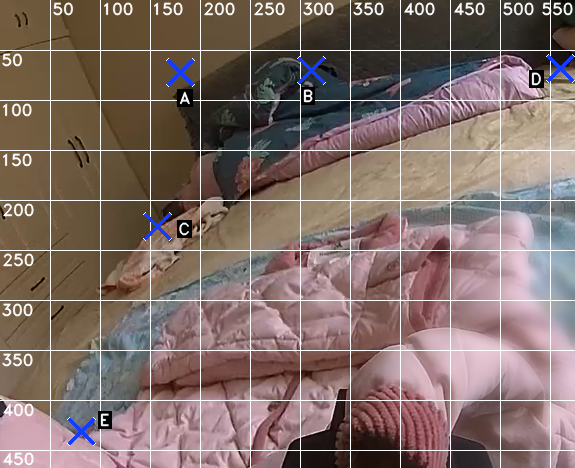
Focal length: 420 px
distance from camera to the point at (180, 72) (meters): 2.62
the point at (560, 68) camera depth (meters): 1.41
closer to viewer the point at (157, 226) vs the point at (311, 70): point at (311, 70)
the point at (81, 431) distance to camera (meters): 0.60
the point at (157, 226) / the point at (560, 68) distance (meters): 2.85
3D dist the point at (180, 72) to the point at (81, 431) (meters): 2.47
